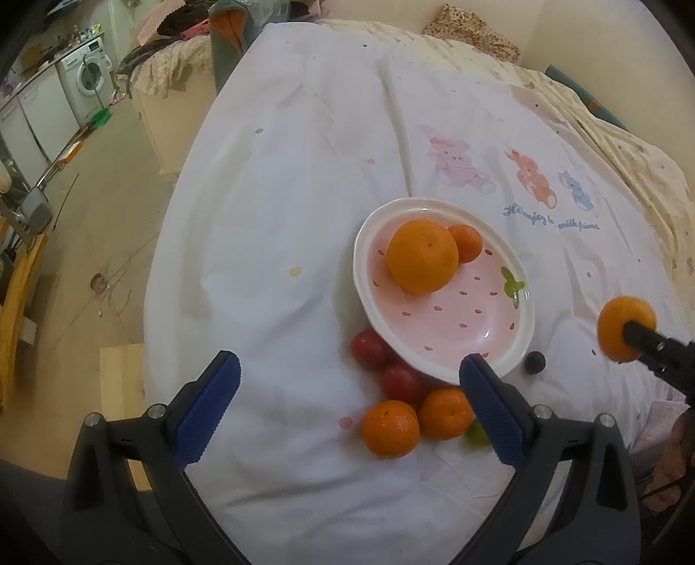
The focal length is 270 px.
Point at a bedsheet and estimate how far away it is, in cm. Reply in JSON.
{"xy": [326, 124], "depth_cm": 33.1}
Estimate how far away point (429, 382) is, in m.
0.184
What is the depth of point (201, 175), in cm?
25.5
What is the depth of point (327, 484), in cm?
14.4
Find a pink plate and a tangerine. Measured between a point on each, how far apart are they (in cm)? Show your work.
Pink plate: at (433, 330), depth ≈ 22.7 cm
Tangerine: at (423, 252), depth ≈ 20.6 cm
Difference in the image plane ≈ 6.9 cm
Depth difference = 22.7 − 20.6 = 2.1 cm
Distance = √(difference in the image plane² + depth difference²) = √(6.9² + 2.1²) = 7.2 cm
